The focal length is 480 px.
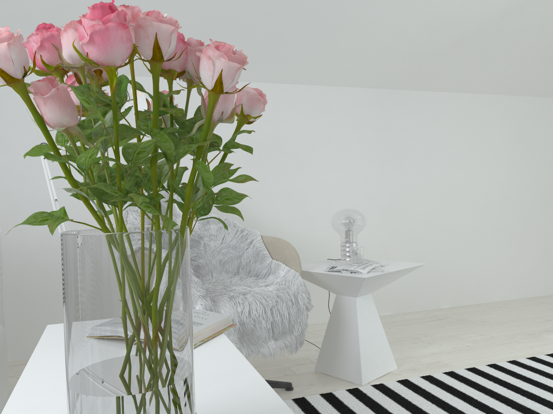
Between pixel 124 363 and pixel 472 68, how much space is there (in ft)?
11.5

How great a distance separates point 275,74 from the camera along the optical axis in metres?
3.11

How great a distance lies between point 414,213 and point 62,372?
295 centimetres

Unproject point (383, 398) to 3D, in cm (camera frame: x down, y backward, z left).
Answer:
(81, -203, -45)

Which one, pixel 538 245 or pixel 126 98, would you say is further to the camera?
pixel 538 245

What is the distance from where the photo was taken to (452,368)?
2.36 metres

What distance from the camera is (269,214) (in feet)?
10.4

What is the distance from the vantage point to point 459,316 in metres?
3.36

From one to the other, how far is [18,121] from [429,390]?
253 centimetres

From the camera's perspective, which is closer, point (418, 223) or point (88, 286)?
point (88, 286)

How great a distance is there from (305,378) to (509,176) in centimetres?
253

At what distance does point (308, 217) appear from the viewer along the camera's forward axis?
3.27m

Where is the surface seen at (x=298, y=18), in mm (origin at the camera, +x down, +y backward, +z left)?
(-1082, -2770, -128)

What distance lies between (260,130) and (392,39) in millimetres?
1018

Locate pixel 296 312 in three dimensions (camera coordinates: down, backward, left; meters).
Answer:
(0.45, -2.05, -0.09)

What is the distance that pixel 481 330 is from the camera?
3000 millimetres

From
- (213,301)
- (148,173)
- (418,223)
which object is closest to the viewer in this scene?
(148,173)

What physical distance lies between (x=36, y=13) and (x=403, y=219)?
262 cm

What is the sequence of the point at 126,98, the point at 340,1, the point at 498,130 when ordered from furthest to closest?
the point at 498,130
the point at 340,1
the point at 126,98

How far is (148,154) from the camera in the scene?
551mm

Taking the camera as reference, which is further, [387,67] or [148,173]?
[387,67]

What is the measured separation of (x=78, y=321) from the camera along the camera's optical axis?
0.57 meters

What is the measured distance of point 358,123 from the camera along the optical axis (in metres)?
3.39
